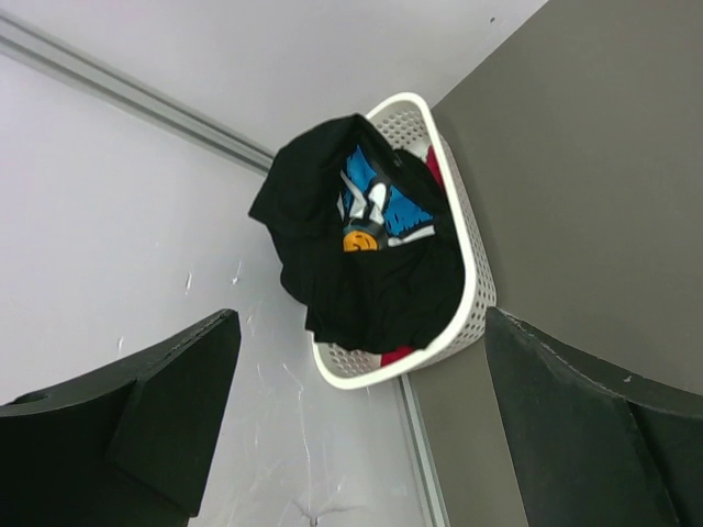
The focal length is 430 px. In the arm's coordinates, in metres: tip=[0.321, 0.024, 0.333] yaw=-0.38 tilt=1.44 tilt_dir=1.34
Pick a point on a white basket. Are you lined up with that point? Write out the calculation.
White basket: at (476, 275)
Going straight down, the gripper lands at: (651, 419)
Error right in the image ≈ -0.081 m
Error up in the image ≈ 0.125 m
Image right, in the arm's axes = (cos(yaw), sin(yaw)) = (cos(-0.38), sin(-0.38)) = (0.929, -0.371)
Image up, in the arm's axes = (-sin(yaw), cos(yaw)) = (0.371, 0.929)
Move = error right × image right + error up × image up = -0.081 × (0.929, -0.371) + 0.125 × (0.371, 0.929) = (-0.029, 0.146) m
Target = tip + move = (0.321, 0.024) + (-0.029, 0.146) = (0.292, 0.170) m
Length of the move = √((-0.029)² + 0.146²) = 0.149 m
Lined up (within 0.02 m)? 0.149 ≥ 0.02, so no
